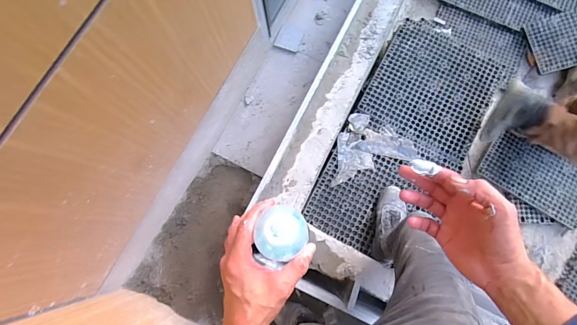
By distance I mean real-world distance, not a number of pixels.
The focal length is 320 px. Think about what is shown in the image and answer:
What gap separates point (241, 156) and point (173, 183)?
0.316 metres

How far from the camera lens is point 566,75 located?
1646mm

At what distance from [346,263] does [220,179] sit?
0.702 m

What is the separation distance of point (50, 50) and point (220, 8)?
53.5cm

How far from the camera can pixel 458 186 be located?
0.360 m

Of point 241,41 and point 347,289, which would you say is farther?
point 241,41

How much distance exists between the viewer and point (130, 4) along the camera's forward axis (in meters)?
0.654

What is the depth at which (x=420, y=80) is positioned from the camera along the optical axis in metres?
1.417

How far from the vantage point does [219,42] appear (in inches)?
41.35

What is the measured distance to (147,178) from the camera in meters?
1.049

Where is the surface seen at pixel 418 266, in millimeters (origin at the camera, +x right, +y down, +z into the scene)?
(255, 203, 614)

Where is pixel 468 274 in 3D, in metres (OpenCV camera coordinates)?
(0.218, 0.135, 0.376)

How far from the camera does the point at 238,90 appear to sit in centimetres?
141.5

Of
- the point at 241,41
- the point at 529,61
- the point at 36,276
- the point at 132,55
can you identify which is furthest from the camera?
the point at 529,61

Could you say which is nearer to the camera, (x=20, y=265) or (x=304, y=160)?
(x=20, y=265)

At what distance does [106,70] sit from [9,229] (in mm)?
375

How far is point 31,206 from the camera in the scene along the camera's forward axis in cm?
68.8

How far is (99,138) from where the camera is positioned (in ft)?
2.504

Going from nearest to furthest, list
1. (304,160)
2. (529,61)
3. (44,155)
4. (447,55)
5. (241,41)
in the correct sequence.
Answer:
1. (44,155)
2. (304,160)
3. (241,41)
4. (447,55)
5. (529,61)

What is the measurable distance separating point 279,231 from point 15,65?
499mm

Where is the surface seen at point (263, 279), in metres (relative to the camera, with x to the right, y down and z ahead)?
(-0.029, 0.140, 0.382)

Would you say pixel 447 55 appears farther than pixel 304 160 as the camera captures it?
Yes

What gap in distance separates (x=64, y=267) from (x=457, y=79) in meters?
1.611
